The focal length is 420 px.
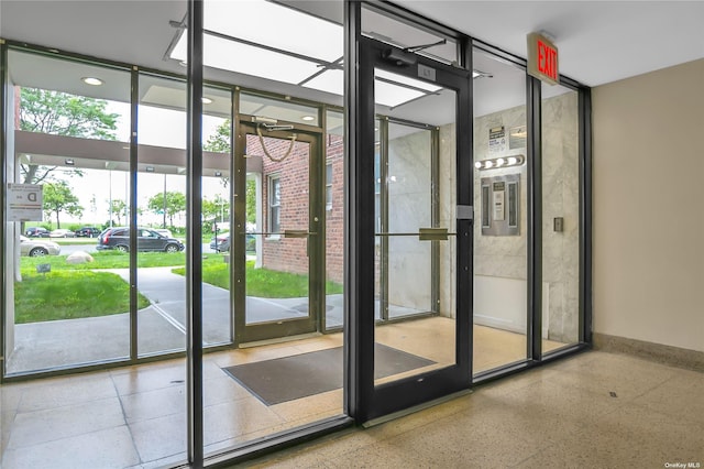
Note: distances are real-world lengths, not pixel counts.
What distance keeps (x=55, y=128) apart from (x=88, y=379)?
1963 mm

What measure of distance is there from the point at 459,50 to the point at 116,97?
2841 millimetres

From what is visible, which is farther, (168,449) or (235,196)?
(235,196)

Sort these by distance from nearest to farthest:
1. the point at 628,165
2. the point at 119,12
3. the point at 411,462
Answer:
the point at 411,462 < the point at 119,12 < the point at 628,165

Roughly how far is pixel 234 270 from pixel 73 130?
6.09ft

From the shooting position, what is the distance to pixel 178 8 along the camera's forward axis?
2.74 metres

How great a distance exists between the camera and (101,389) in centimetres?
316

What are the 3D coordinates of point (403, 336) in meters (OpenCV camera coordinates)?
(0.52, 1.03, 4.24)

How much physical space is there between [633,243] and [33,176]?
520 cm

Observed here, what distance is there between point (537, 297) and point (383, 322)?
4.71 feet

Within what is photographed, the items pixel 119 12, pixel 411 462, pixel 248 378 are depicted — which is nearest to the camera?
pixel 411 462

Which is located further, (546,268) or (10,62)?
(546,268)

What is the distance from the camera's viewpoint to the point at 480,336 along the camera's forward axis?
177 inches

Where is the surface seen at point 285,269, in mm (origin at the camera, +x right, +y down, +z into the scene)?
(-745, 388, 4688)

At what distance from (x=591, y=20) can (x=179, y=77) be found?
3.32 metres

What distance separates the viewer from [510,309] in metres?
4.66

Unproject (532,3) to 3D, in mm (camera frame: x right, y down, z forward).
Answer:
(1194, -1521, 2764)

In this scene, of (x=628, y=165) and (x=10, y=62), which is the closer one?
(x=10, y=62)

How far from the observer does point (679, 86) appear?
3779 millimetres

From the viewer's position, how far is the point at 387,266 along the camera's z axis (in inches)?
155

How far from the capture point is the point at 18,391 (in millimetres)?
3018

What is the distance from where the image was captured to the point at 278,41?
124 inches

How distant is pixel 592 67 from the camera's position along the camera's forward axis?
3.87 m
